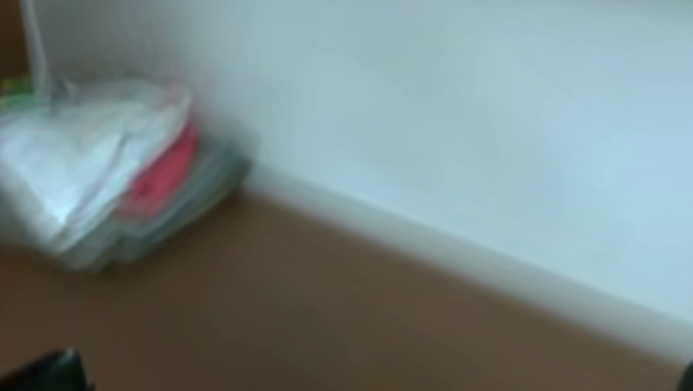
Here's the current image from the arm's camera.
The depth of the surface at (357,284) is 74 centimeters.
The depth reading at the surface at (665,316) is 67 centimeters.
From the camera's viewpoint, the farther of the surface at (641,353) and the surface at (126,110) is the surface at (126,110).
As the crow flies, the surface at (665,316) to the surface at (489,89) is 31 centimeters.
